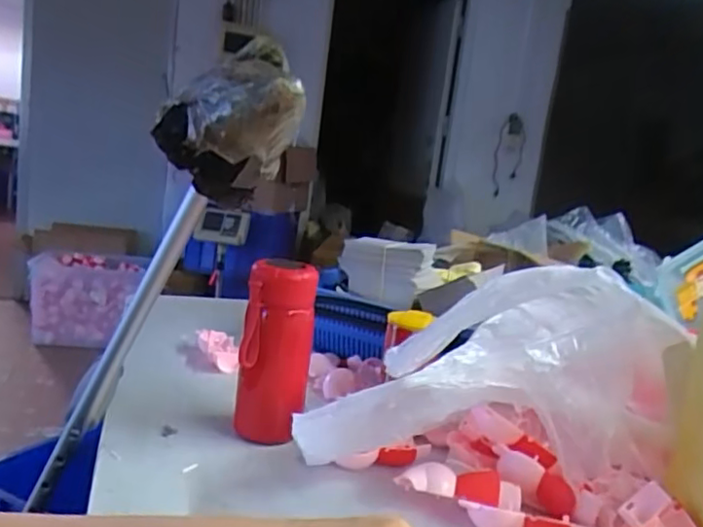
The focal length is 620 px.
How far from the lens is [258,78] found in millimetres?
445

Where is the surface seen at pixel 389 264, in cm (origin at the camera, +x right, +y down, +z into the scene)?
(5.5, 0.2, 88.4)

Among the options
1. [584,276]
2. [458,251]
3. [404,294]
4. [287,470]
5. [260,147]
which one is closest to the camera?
[260,147]

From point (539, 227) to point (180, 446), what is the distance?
2.649ft

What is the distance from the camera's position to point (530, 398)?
1.612ft

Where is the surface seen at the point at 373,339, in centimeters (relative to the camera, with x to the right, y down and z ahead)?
(3.0, 10.5, 85.3)

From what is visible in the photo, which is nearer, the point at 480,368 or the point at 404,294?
the point at 480,368

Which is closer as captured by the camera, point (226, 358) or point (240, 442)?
point (240, 442)

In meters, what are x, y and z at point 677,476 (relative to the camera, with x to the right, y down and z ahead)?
(0.274, 0.180, 0.523)

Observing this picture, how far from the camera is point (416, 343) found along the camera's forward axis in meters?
0.558

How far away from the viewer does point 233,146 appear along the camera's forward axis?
1.491 ft

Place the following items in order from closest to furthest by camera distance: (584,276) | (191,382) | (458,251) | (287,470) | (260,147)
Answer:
1. (260,147)
2. (584,276)
3. (287,470)
4. (191,382)
5. (458,251)

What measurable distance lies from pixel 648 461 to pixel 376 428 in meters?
0.270

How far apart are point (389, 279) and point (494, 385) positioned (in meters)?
0.411

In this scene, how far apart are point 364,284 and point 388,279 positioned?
0.050m

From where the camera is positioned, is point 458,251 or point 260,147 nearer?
point 260,147

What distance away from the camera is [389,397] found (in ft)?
1.550

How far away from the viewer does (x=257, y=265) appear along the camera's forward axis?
0.624 meters

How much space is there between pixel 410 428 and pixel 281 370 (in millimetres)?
226

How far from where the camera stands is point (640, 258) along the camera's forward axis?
124.8cm

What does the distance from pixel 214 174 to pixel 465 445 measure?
0.361 meters

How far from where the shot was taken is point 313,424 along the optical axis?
20.10 inches

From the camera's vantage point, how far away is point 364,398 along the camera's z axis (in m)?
0.475
